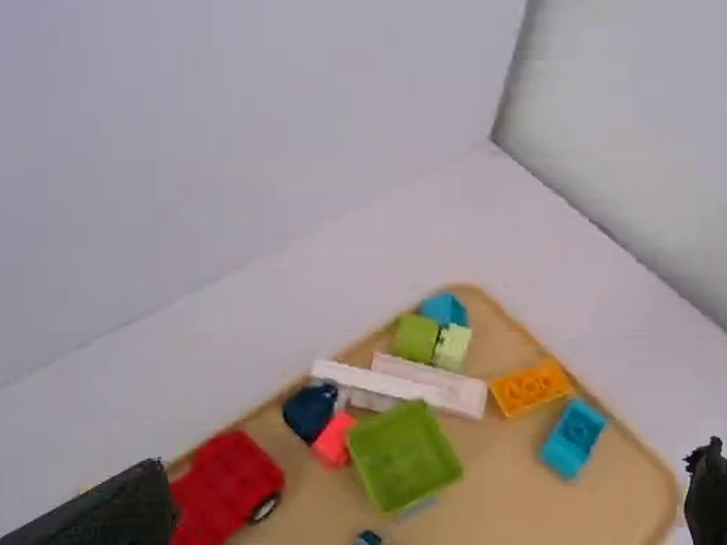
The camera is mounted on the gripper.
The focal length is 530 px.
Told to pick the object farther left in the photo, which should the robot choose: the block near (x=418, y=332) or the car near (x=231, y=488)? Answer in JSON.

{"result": "the car"}

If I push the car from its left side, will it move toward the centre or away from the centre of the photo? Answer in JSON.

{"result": "toward the centre"}

